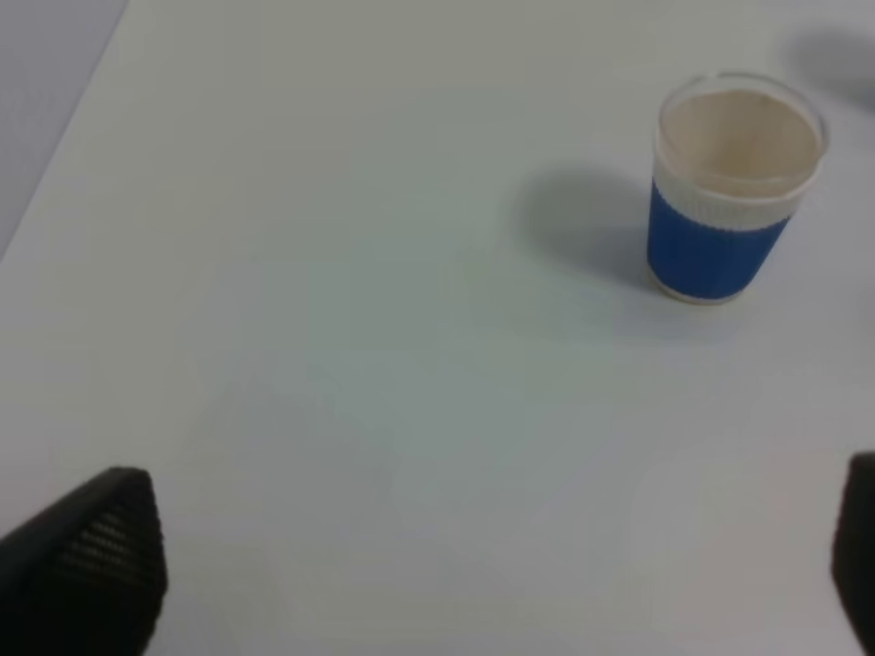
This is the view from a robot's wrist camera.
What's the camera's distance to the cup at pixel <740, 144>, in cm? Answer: 37.3 centimetres
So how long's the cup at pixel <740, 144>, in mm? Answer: 112 millimetres
